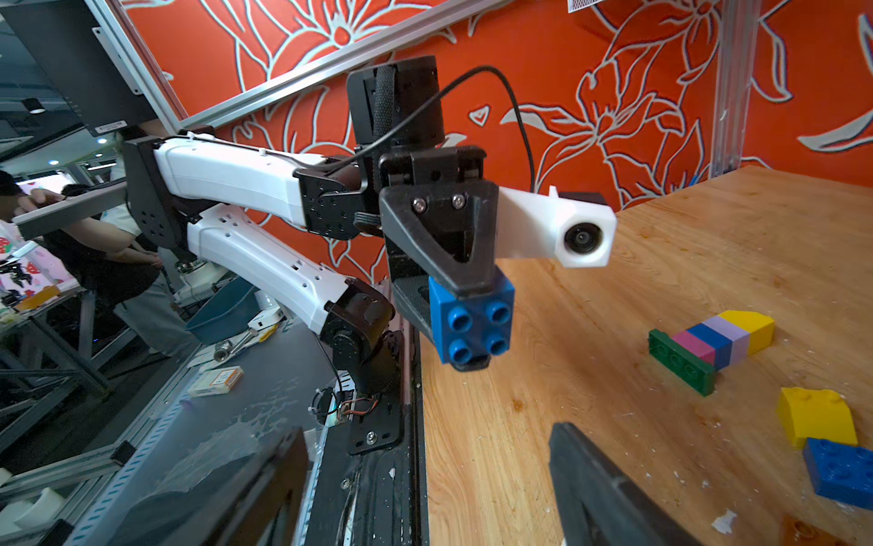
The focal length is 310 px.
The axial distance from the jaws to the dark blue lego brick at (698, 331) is 20.3cm.
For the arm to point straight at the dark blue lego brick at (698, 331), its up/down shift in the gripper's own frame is 11.6cm down.
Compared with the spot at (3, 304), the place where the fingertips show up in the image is lower.
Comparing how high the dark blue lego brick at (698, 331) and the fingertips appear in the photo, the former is higher.
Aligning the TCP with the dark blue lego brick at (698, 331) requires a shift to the right.
